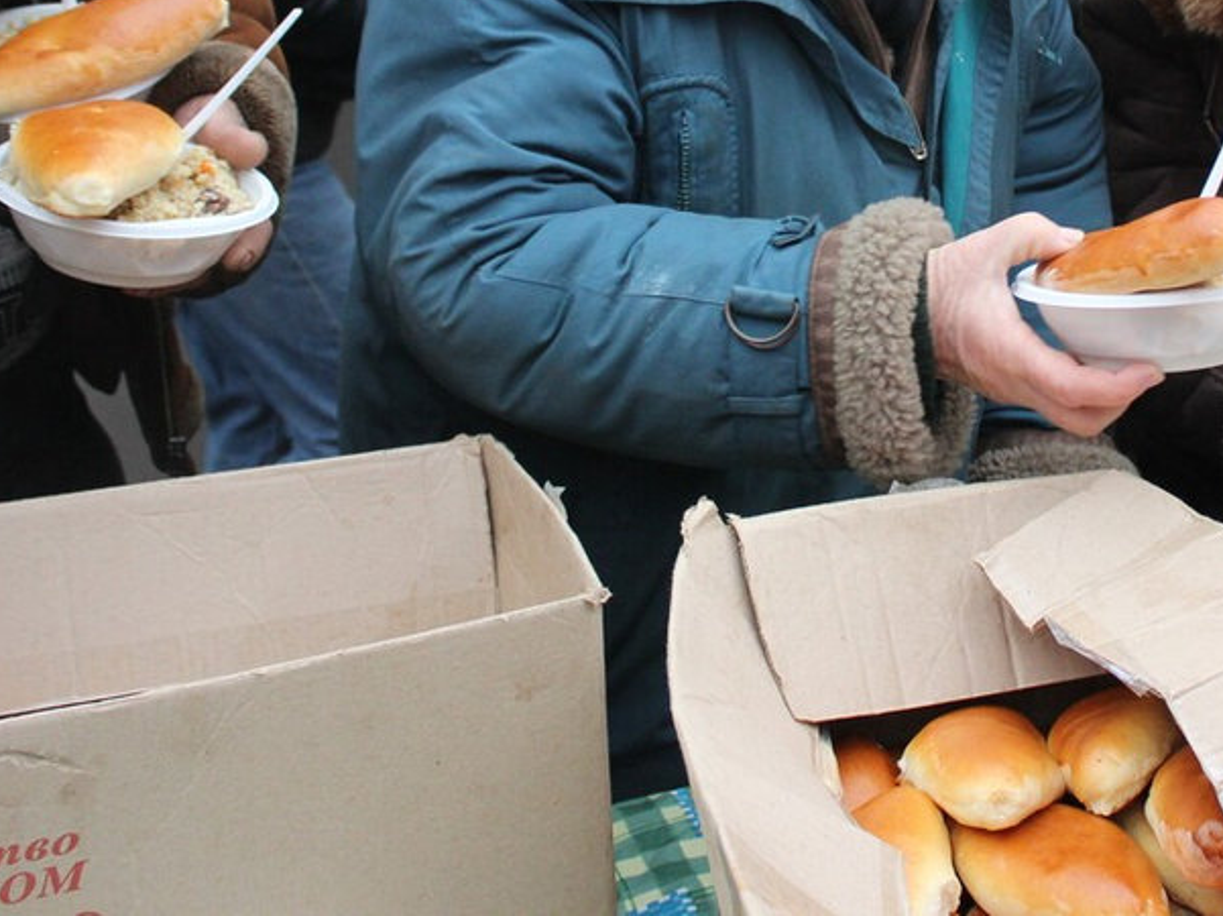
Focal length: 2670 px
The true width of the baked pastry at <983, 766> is 0.2 feet.
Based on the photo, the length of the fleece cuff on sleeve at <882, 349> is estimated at 0.5 feet.
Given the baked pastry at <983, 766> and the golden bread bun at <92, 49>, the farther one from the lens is the golden bread bun.
